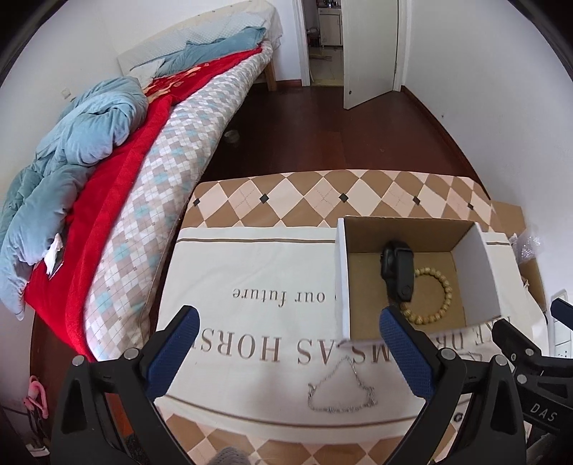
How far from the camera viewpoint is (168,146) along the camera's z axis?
1.450ft

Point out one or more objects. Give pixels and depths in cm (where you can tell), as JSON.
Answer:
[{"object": "thin chain", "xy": [344, 390]}, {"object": "band", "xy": [398, 272]}, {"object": "beads", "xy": [435, 304], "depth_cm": 22.1}]

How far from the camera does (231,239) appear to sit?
0.998 ft

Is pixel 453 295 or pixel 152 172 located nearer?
pixel 453 295

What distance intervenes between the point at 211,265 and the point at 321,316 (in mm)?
159

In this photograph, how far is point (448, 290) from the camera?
220 mm

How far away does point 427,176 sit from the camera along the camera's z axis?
13.02 inches

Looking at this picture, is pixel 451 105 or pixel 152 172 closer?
pixel 152 172

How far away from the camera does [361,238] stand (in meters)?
0.244

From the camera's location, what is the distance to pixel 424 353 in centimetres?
6.4

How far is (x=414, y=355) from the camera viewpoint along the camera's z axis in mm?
69

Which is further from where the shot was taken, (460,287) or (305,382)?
(460,287)

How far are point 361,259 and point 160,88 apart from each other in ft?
4.618

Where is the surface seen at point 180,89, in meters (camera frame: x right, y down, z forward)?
(-0.478, -0.679, 0.708)

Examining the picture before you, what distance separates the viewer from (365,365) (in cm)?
20.2

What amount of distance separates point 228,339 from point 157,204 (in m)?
0.295

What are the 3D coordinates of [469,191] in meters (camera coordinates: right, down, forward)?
(0.346, -0.098, 0.306)

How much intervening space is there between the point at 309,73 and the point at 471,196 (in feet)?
6.283
